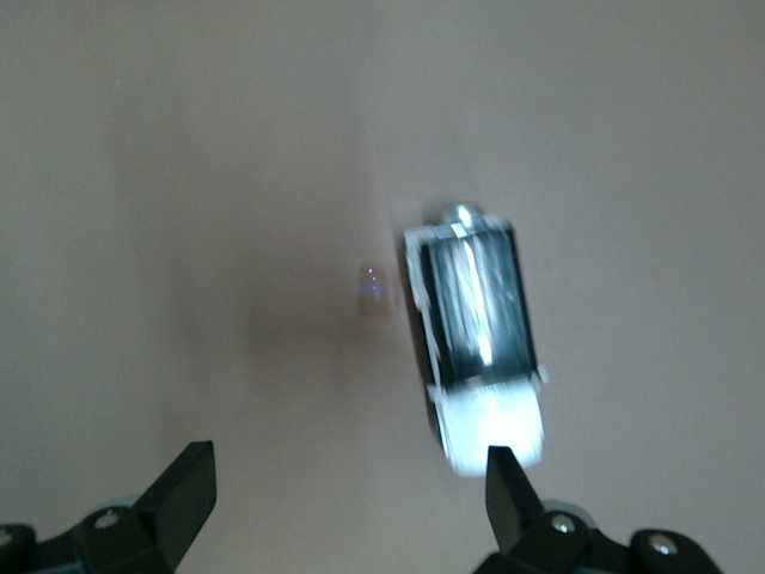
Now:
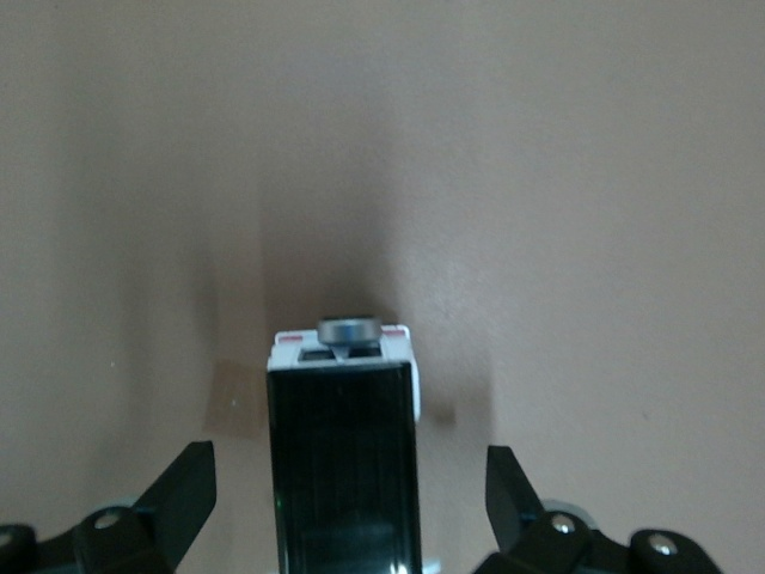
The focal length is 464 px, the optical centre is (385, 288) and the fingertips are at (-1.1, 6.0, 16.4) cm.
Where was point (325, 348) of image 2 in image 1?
[447, 227]
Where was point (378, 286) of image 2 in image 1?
[468, 192]
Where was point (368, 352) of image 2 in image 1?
[477, 224]
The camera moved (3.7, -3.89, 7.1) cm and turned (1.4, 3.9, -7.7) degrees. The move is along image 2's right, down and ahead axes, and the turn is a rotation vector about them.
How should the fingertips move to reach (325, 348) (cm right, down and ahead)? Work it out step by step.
Match in image 1: (447, 227)
Lens distortion: small
With the camera's turn undone = (447, 227) rotated by (-1.4, -3.9, 7.7) degrees = (422, 246)
Parallax in y = 246 − 348 = -102 px
Pixels from centre = 246 − 288 = -42 px
Depth = (focal length × move down − pixels from centre × move ahead) ÷ parallax = (464 × (-3.89) − (-42) × 7.1) ÷ (-102) = (-1804.96 − (-298.2)) ÷ (-102) = -1506.76 ÷ (-102) = 14.8 cm
Right of the camera = (x − centre x) × depth ÷ focal length = (325 − 385) × 14.8 ÷ 464 = -1.9 cm
Down from the camera = (y − centre y) × depth ÷ focal length = (348 − 288) × 14.8 ÷ 464 = 1.9 cm
Offset = (right, down, depth) − fingertips = (-1.9, 1.9, 14.8) − (-1.1, 6.0, 16.4) = (-0.8, -4.1, -1.6) cm
Would the fingertips close on that exact spot? no
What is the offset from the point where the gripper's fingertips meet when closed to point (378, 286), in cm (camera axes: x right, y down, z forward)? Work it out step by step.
Match in image 1: (468, 192)
Lens distortion: small
With the camera's turn undone = (468, 192) rotated by (-1.4, -3.9, 7.7) degrees = (447, 214)
Parallax in y = 214 − 286 = -72 px
Pixels from centre = 214 − 288 = -74 px
Depth = (focal length × move down − pixels from centre × move ahead) ÷ parallax = (464 × (-3.89) − (-74) × 7.1) ÷ (-72) = (-1804.96 − (-525.4)) ÷ (-72) = -1279.56 ÷ (-72) = 17.8 cm
Right of the camera = (x − centre x) × depth ÷ focal length = (378 − 385) × 17.8 ÷ 464 = -0.3 cm
Down from the camera = (y − centre y) × depth ÷ focal length = (286 − 288) × 17.8 ÷ 464 = -0.1 cm
Offset = (right, down, depth) − fingertips = (-0.3, -0.1, 17.8) − (-1.1, 6.0, 16.4) = (0.8, -6.1, 1.4) cm
Would the fingertips close on that exact spot? no
